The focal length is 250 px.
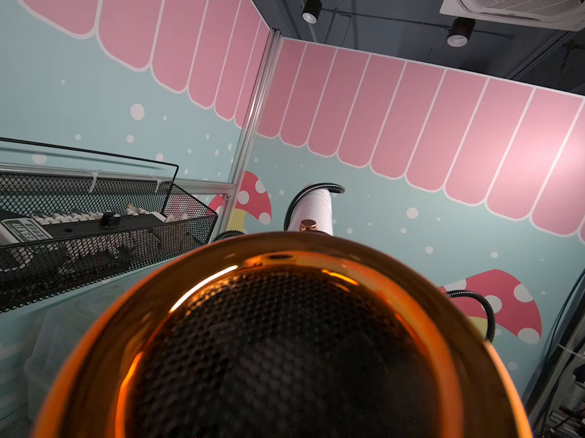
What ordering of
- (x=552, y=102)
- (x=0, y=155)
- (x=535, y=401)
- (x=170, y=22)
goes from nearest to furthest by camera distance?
(x=0, y=155)
(x=170, y=22)
(x=552, y=102)
(x=535, y=401)

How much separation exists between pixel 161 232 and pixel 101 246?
0.087 meters

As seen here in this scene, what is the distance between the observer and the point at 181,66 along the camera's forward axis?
1.783 ft

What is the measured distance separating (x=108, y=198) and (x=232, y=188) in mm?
446

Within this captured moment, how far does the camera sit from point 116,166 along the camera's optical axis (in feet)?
1.581

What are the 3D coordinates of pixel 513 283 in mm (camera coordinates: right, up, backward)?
(580, -159, -678)

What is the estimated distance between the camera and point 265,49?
808 mm

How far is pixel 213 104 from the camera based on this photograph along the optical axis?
2.224 feet

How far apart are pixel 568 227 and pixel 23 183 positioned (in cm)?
110.4

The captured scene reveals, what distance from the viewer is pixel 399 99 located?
72.0 cm

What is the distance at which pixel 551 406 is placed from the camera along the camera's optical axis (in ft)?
2.166

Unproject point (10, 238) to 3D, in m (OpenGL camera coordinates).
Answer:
(-0.328, -0.022, -0.270)

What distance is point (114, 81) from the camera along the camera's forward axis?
0.428m

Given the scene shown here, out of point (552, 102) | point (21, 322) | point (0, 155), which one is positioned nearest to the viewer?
point (0, 155)

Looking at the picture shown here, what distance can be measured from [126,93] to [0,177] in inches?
9.61

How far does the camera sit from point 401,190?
73.7cm

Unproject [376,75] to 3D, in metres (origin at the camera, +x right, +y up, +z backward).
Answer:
(0.249, 0.403, -0.734)

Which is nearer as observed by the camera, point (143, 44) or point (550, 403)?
point (143, 44)

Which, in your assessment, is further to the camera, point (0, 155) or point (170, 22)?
point (170, 22)

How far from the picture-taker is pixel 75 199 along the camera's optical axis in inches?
15.54

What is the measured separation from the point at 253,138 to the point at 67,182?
580mm

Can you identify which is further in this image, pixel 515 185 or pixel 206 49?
pixel 515 185

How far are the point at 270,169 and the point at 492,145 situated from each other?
2.079ft
